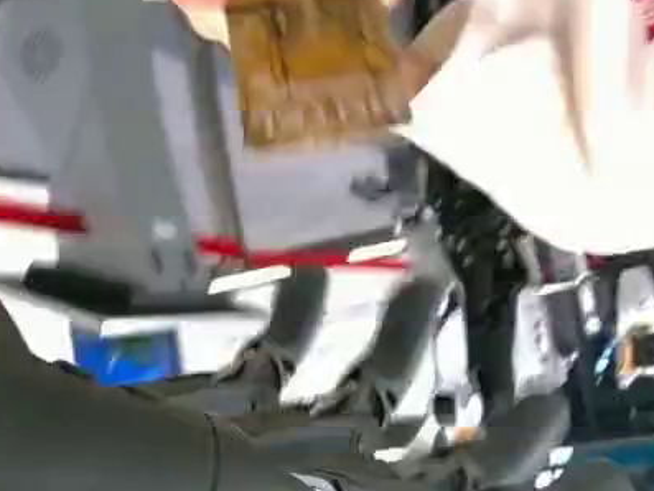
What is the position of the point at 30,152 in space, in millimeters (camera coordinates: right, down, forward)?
(-534, -169, 1415)

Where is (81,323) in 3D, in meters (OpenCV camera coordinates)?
(-0.396, 0.131, 1.246)

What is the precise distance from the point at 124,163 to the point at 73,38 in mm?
248

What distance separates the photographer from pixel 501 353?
6.106ft

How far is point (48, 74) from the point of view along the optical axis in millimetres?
1419

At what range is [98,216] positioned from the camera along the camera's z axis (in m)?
1.347

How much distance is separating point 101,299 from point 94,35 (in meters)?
0.497

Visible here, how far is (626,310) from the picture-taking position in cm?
383.6

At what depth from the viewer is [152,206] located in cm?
140.2

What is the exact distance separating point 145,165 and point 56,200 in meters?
0.166

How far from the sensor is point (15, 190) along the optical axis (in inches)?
55.72

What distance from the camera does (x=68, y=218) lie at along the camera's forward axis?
1357 mm

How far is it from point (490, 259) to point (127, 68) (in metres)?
1.052

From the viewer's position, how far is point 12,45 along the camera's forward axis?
145.7cm

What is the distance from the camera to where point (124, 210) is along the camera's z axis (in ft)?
4.414

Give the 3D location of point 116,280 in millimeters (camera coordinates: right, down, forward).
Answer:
(-359, 64, 1313)
